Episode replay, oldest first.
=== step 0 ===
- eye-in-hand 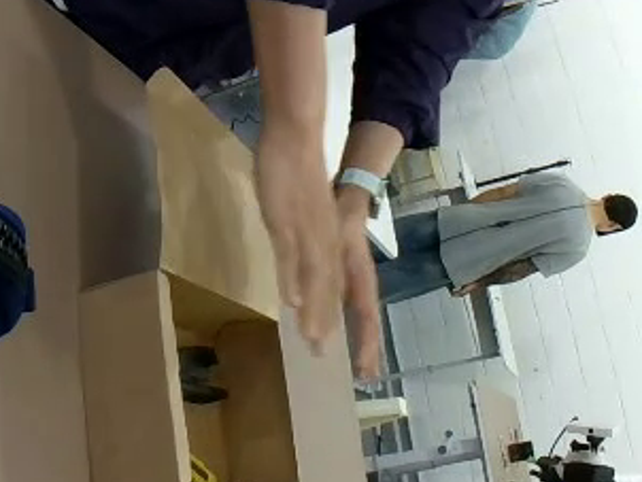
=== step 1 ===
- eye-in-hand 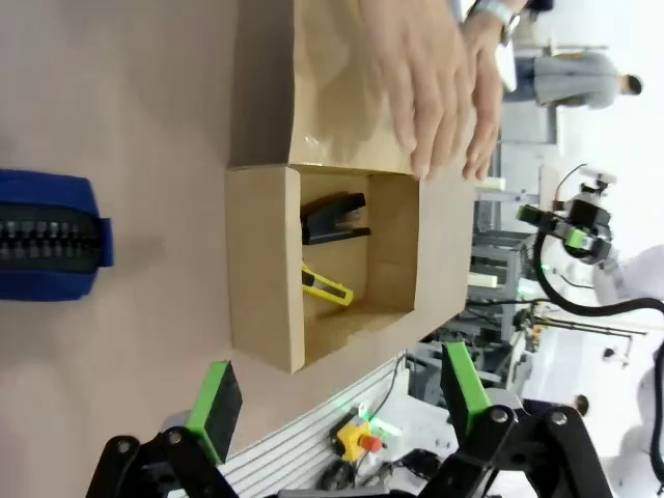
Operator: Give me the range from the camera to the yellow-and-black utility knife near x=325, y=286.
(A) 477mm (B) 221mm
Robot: A
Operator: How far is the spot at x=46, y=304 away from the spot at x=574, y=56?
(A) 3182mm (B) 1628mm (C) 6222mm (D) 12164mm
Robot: A
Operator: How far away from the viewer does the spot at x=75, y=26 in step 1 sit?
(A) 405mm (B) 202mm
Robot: B
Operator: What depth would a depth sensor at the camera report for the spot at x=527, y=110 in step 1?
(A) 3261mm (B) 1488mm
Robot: A
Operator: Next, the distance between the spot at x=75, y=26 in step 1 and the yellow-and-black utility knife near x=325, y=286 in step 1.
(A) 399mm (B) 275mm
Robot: A
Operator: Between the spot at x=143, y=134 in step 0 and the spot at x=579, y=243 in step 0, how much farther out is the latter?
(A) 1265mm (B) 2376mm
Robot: B
